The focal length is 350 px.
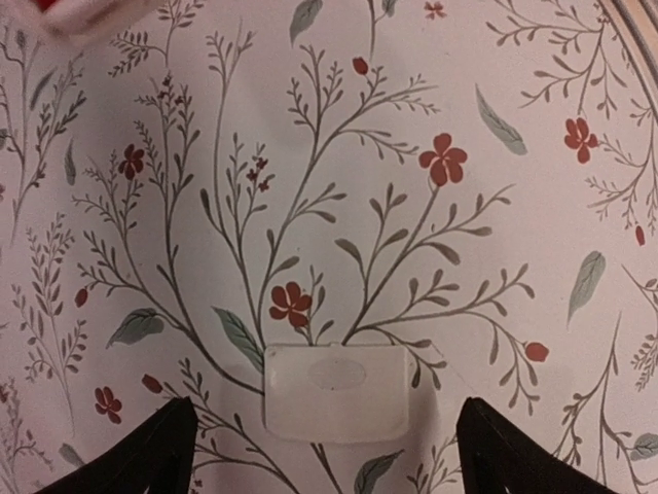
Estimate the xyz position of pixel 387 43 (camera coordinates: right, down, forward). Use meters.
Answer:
(0.024, -0.078, 0.123)

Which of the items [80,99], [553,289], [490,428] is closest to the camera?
[490,428]

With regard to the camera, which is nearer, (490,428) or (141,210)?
(490,428)

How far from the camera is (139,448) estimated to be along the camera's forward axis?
0.063 m

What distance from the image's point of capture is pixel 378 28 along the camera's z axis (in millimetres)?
123

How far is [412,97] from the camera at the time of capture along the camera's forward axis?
0.120 metres

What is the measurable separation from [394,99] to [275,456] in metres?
0.140

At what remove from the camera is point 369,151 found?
0.120m

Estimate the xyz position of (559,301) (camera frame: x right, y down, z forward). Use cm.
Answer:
(8.7, 2.2, 10.9)

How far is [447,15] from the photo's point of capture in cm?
12.1

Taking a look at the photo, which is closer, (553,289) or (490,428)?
(490,428)

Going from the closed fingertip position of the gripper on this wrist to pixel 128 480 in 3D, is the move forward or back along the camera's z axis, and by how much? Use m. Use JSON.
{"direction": "back", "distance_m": 0.038}

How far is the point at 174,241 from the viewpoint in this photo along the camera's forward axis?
4.86 inches

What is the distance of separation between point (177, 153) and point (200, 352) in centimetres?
7.6

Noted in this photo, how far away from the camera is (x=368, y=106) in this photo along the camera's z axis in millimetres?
121

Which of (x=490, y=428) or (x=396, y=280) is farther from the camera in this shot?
(x=396, y=280)

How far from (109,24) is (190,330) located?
163 mm

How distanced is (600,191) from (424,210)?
0.255 ft

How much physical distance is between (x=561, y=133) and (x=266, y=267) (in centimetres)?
12.6

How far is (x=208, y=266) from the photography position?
0.398 feet

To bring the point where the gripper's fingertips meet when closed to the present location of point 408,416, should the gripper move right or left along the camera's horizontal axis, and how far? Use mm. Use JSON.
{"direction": "right", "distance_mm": 29}

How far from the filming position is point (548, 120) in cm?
11.5

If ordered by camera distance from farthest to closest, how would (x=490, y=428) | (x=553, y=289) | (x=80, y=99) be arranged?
1. (x=80, y=99)
2. (x=553, y=289)
3. (x=490, y=428)

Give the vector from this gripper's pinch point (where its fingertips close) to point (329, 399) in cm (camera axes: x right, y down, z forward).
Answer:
(0.1, 0.1, 1.8)

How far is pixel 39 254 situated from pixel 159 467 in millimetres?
123

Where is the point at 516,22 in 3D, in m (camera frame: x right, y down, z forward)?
(0.084, -0.097, 0.119)

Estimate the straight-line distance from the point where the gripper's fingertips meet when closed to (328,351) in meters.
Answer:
0.026
